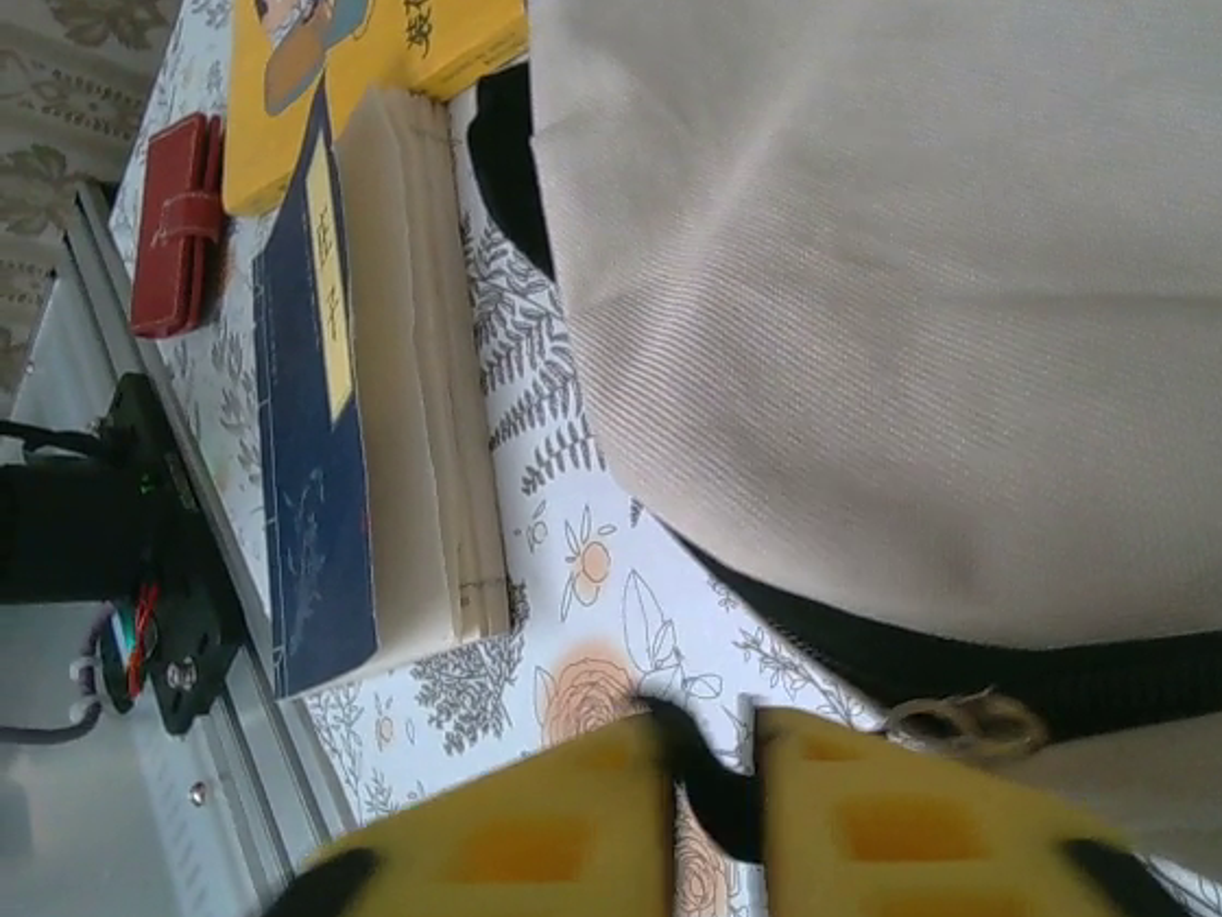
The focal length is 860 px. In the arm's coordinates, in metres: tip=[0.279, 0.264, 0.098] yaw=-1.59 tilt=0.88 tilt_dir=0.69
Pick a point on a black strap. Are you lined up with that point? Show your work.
Black strap: pixel (1135, 667)
Where the gripper would land if lowered vertically: (715, 749)
Error right in the picture ≈ 0.033 m
Error up in the picture ≈ 0.006 m
Picture right, in the arm's axes = (cos(yaw), sin(yaw)) = (cos(-1.59), sin(-1.59)) = (-0.019, -1.000)
Picture up, in the arm's axes = (-sin(yaw), cos(yaw)) = (1.000, -0.019)
Move = error right × picture right + error up × picture up = 0.033 × (-0.019, -1.000) + 0.006 × (1.000, -0.019) = (0.005, -0.033) m
New position = tip + move = (0.279, 0.264) + (0.005, -0.033) = (0.284, 0.231) m
Distance to move = √(0.005² + (-0.033)²) = 0.033 m
Lined up (within 0.02 m)? 0.033 ≥ 0.02, so no
